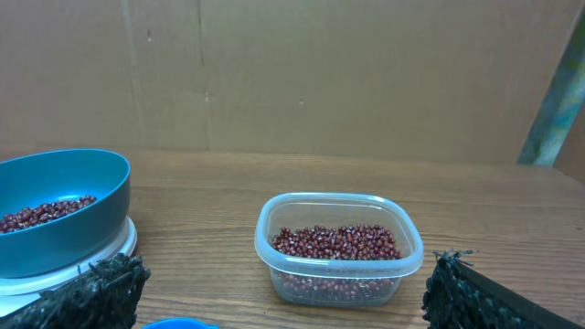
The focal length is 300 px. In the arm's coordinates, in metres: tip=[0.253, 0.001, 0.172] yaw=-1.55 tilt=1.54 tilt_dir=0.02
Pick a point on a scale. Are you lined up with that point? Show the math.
Scale: at (21, 289)
Spot straight below the gripper: below the image
Gap right in the image ~ -0.233 m
Gap up in the image ~ 0.113 m
Image right, in the arm's axes = (cos(yaw), sin(yaw)) = (cos(-1.55), sin(-1.55)) = (0.021, -1.000)
Image up, in the arm's axes = (-sin(yaw), cos(yaw)) = (1.000, 0.021)
Move = gap right * image right + gap up * image up = -0.233 * (0.021, -1.000) + 0.113 * (1.000, 0.021) = (0.108, 0.235) m
New position = tip + move = (0.253, 0.001) + (0.108, 0.235) = (0.361, 0.236) m
Distance to move = sqrt(0.108**2 + 0.235**2) = 0.259 m
Lined up (within 0.02 m)? 0.259 >= 0.02, so no
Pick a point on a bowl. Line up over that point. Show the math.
Bowl: at (309, 279)
Spot straight below the gripper: below the image
Gap right in the image ~ 0.021 m
Gap up in the image ~ 0.120 m
Image right, in the arm's axes = (cos(yaw), sin(yaw)) = (cos(-1.55), sin(-1.55)) = (0.021, -1.000)
Image up, in the arm's axes = (-sin(yaw), cos(yaw)) = (1.000, 0.021)
Move = gap right * image right + gap up * image up = 0.021 * (0.021, -1.000) + 0.120 * (1.000, 0.021) = (0.120, -0.018) m
New position = tip + move = (0.253, 0.001) + (0.120, -0.018) = (0.373, -0.017) m
Distance to move = sqrt(0.120**2 + (-0.018)**2) = 0.121 m
Lined up to begin with (within 0.02 m)? 0.121 >= 0.02, so no
